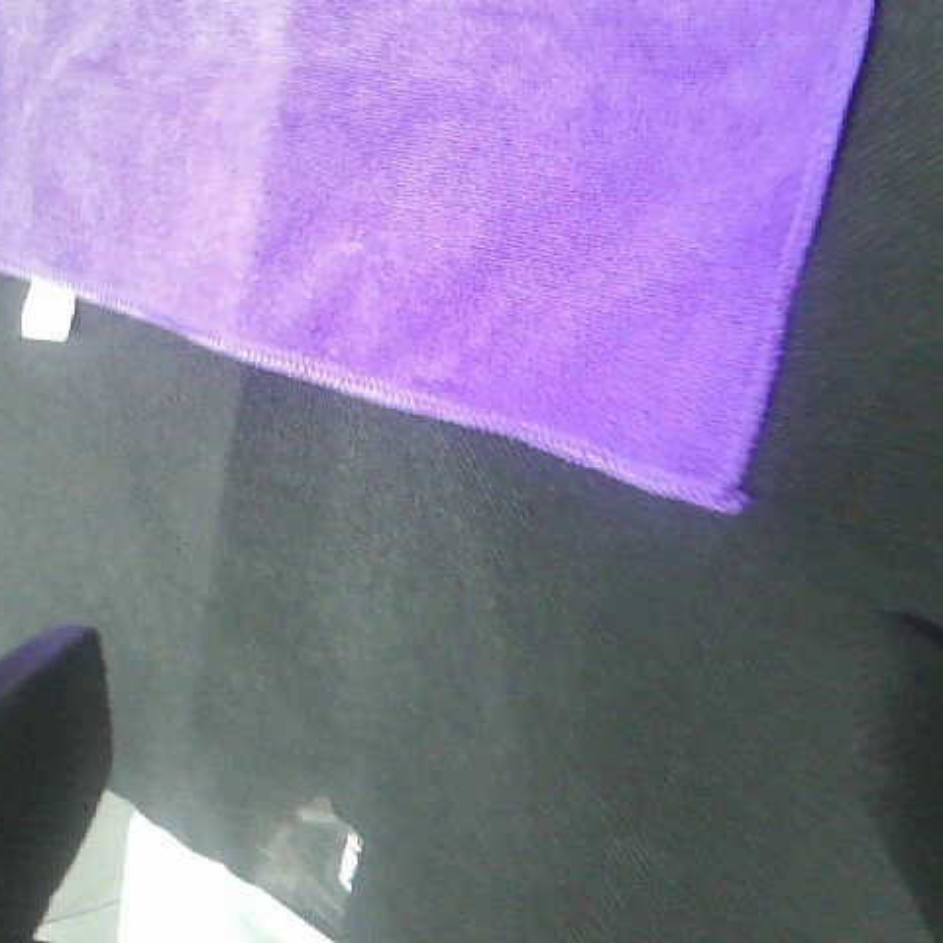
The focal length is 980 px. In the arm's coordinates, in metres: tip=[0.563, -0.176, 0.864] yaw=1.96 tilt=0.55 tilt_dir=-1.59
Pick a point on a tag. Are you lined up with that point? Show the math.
Tag: pixel (46, 309)
Going straight down, the gripper lands at: (731, 501)
Gap right in the image ≈ -0.248 m
Gap up in the image ≈ 0.040 m
Image right, in the arm's axes = (cos(yaw), sin(yaw)) = (cos(1.96), sin(1.96)) = (-0.379, 0.925)
Image up, in the arm's axes = (-sin(yaw), cos(yaw)) = (-0.925, -0.379)
Move = gap right * image right + gap up * image up = -0.248 * (-0.379, 0.925) + 0.040 * (-0.925, -0.379) = (0.057, -0.245) m
Target = tip + move = (0.563, -0.176) + (0.057, -0.245) = (0.620, -0.421) m
Distance to move = sqrt(0.057^2 + (-0.245)^2) = 0.252 m
Lined up (within 0.02 m)? 0.252 >= 0.02, so no
